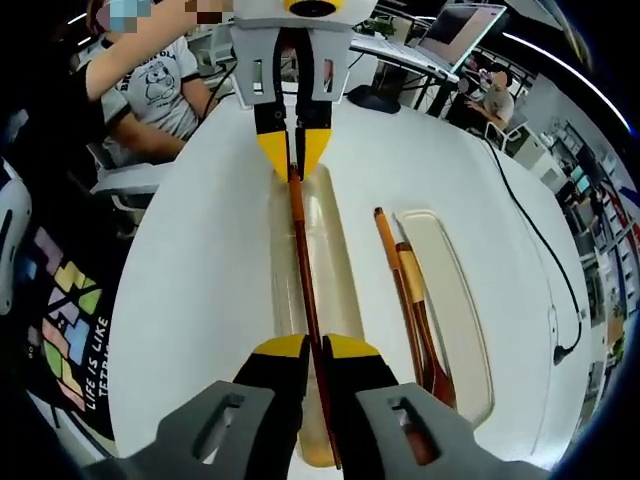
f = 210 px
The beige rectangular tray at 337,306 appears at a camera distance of 0.150 metres.
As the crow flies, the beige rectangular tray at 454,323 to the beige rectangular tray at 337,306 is 0.113 metres.
